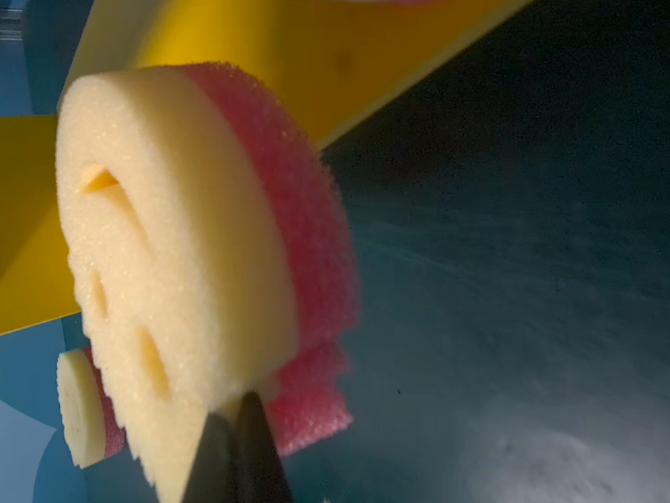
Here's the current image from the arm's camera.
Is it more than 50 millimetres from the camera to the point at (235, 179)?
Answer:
Yep.
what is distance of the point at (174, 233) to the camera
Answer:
~82 millimetres.
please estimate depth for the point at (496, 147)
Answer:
~147 millimetres.
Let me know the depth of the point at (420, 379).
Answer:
~186 millimetres.
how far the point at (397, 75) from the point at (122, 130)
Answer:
~95 millimetres.
